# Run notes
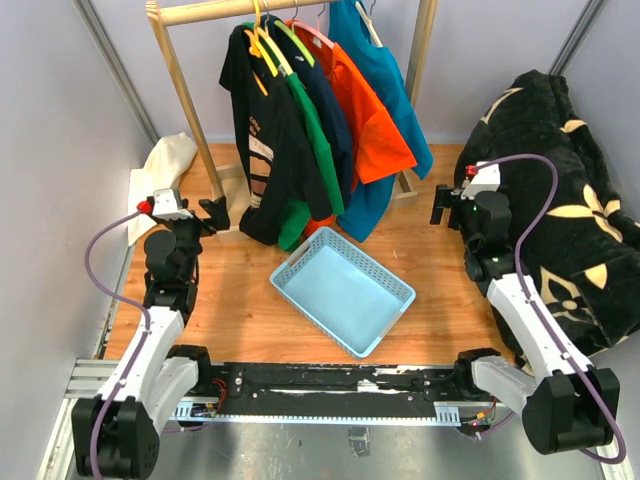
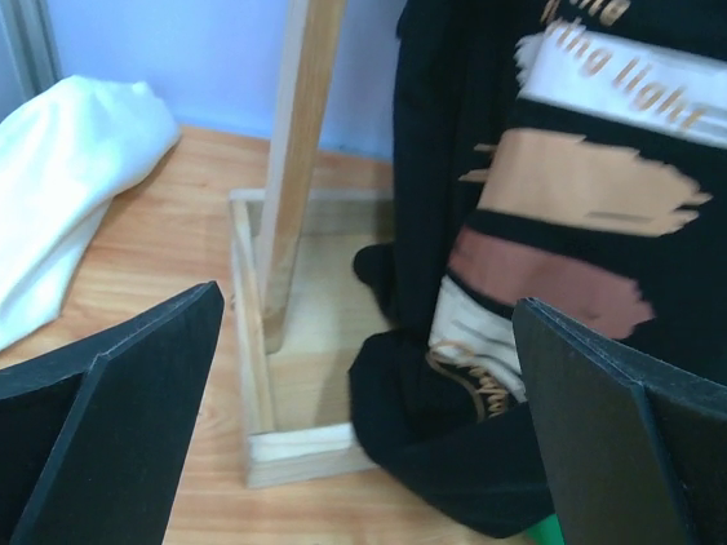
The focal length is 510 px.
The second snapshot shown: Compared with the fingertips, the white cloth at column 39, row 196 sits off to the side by 269 millimeters left.
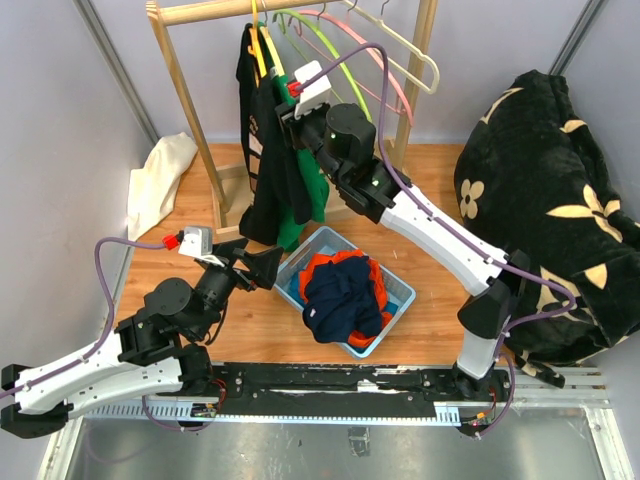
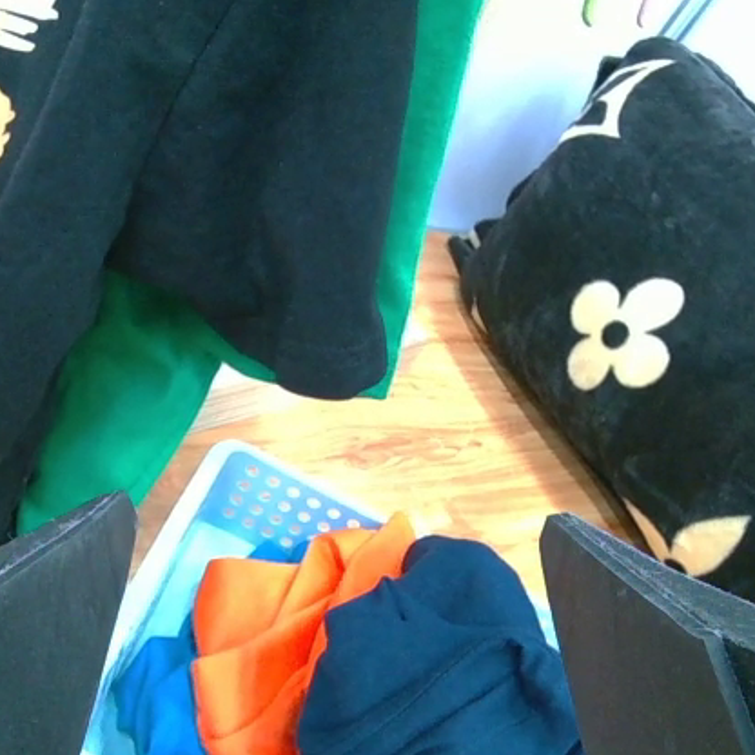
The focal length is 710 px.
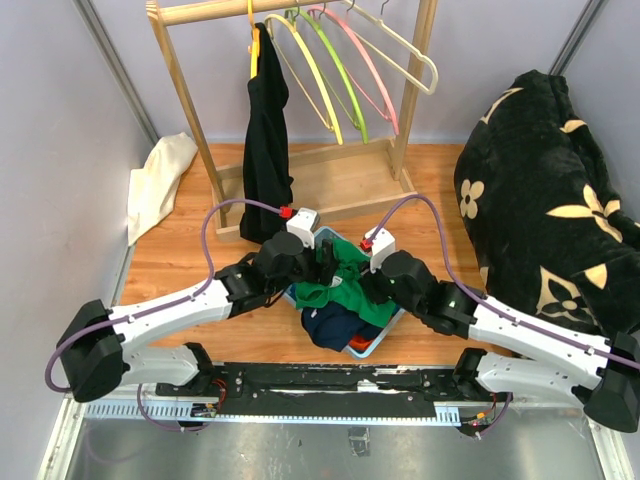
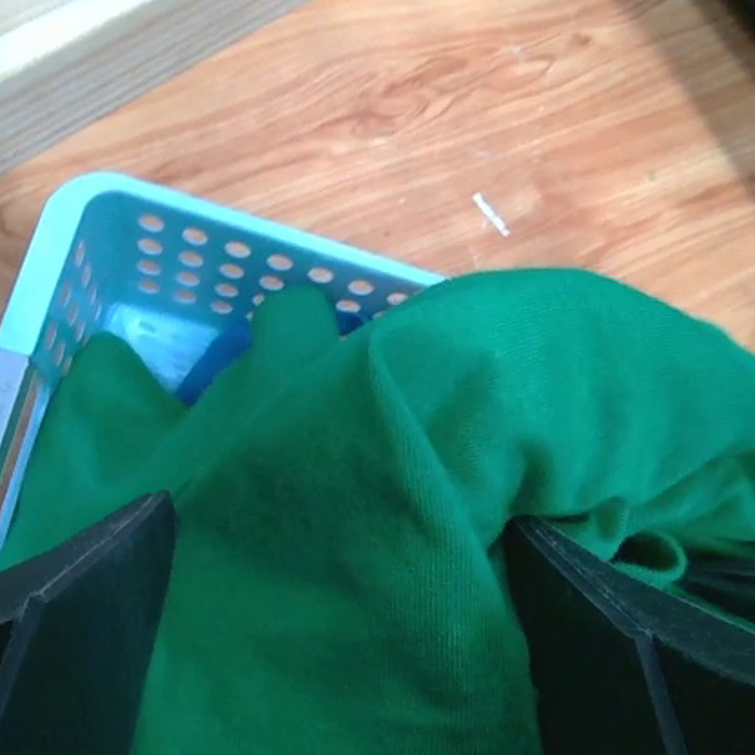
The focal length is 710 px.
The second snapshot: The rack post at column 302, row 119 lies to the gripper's left.
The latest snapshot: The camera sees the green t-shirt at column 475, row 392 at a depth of 118 millimeters.
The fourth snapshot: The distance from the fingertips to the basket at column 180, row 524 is 259 millimeters.
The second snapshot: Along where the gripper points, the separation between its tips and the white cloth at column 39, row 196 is 197 millimeters.
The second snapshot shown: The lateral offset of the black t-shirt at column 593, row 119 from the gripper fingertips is 105 millimeters right.
